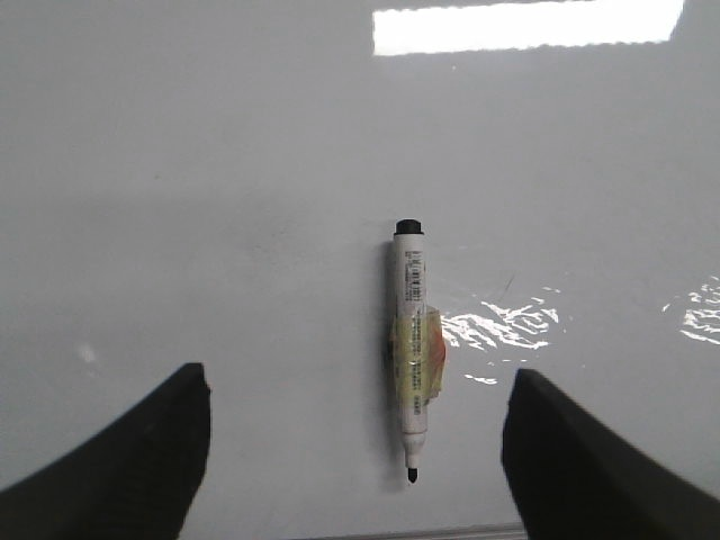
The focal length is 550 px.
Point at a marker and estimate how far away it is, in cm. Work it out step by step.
Pixel: (411, 308)
Endpoints: (409, 219), (414, 481)
Apparent span = √((414 - 409)² + (481 - 219)²) = 262 px
Actual span ≈ 13.2 cm
Distance from the camera = focal length · actual span / apparent span = 550 · 13.2 / 262 = 27.7 cm
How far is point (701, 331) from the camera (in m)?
0.313
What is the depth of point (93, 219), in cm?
29.5
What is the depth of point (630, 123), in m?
0.312
